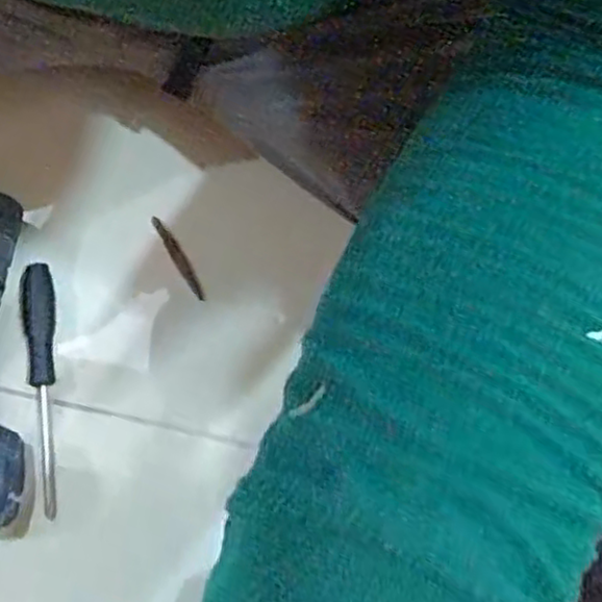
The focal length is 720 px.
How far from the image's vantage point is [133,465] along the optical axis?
434mm

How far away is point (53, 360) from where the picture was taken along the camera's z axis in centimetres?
43.2

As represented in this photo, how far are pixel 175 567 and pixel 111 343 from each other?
128mm

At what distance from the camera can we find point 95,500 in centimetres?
42.8

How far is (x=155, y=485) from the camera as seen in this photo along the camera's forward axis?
43.1 cm

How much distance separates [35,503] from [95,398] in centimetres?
6.4

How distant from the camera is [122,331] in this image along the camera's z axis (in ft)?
1.453

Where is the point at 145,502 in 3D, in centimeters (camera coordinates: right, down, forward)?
(-9.2, 11.1, 42.8)

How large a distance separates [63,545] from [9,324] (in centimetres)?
12.9

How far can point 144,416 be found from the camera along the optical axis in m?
0.431

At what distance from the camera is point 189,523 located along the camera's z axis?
1.396ft

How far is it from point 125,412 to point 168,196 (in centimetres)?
13.8

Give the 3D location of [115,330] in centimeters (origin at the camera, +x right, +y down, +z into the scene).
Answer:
(-11.7, 1.6, 44.3)

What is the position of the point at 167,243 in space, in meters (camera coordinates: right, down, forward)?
(-0.089, -0.039, 0.459)

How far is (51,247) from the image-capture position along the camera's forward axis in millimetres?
449

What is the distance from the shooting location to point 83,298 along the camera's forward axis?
0.444m
